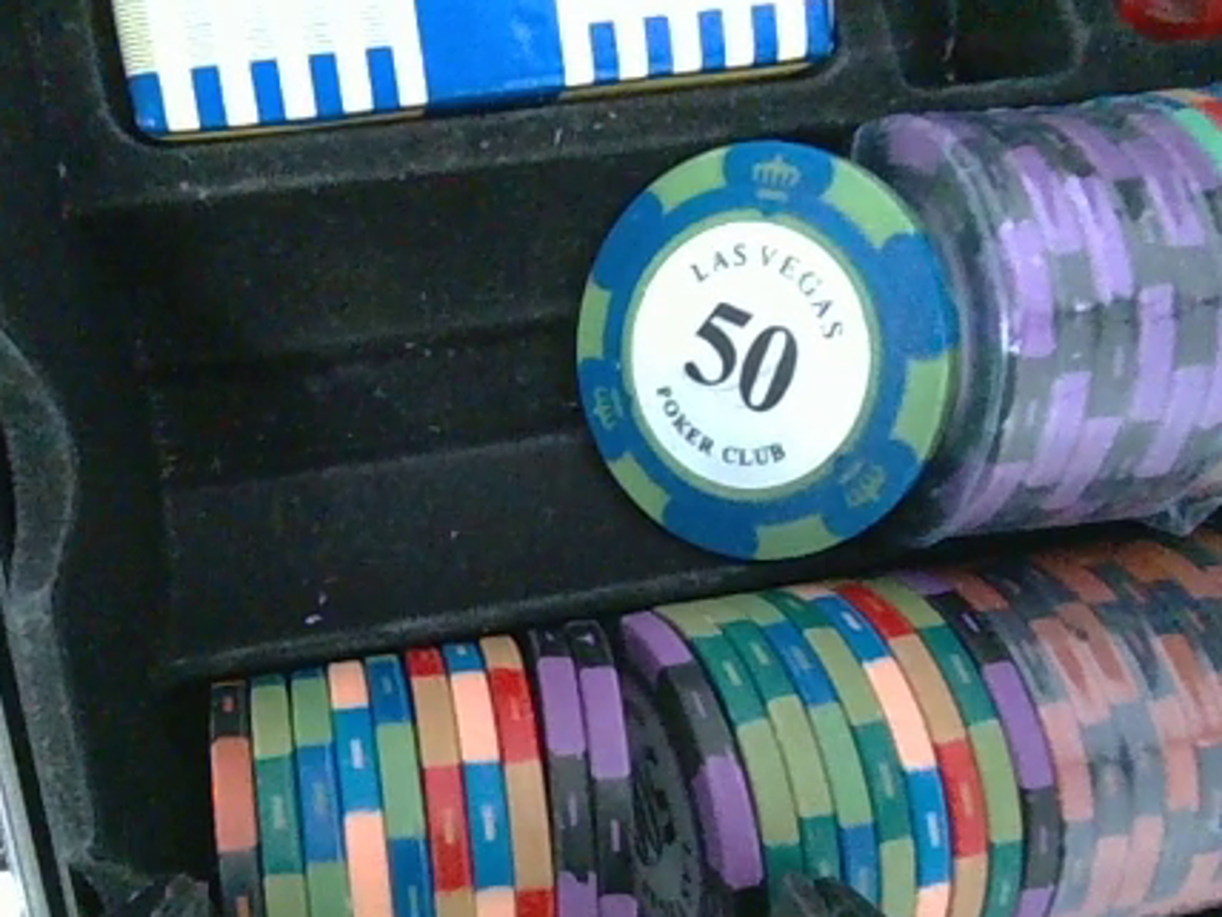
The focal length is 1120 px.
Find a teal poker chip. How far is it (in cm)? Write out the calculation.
Pixel: (766, 312)
Edge pixels: (768, 144), (768, 558)
Apparent size = 558 - 144 = 414 px
Real size ≈ 3.8 cm
Depth = focal length · real size / apparent size = 1120 · 3.8 / 414 = 10.3 cm
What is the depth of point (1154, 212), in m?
0.089
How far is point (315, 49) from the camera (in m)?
0.096
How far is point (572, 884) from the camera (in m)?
0.094
